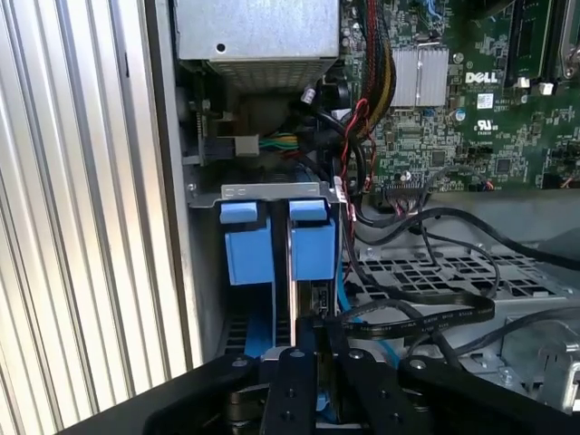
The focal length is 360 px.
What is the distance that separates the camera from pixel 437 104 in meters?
0.282

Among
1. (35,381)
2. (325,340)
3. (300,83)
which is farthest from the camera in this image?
(35,381)

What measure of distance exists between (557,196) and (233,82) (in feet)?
1.013

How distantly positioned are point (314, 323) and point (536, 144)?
0.279m

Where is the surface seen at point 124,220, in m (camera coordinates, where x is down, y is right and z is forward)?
(-0.001, -0.149, 0.323)

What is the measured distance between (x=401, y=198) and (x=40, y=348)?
0.369 m

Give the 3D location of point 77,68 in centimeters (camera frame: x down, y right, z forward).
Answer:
(-12.5, -17.3, 28.9)

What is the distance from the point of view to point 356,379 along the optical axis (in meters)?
0.090

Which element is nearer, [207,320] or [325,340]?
[325,340]

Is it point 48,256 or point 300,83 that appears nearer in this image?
point 300,83

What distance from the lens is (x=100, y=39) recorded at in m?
0.286

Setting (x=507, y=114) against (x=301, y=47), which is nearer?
(x=301, y=47)

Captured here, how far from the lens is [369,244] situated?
0.324 meters

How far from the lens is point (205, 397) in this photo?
0.089 meters

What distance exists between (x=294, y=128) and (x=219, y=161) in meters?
0.077

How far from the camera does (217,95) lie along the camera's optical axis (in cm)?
17.7

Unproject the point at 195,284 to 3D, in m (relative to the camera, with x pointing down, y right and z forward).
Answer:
(0.028, -0.042, 0.160)

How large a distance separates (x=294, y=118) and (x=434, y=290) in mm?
164

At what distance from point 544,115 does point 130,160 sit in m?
0.352

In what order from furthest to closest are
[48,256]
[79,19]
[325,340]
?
[48,256], [79,19], [325,340]

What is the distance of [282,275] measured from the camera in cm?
18.7

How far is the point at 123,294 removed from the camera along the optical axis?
0.339 metres

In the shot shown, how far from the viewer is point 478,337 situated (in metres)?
0.250
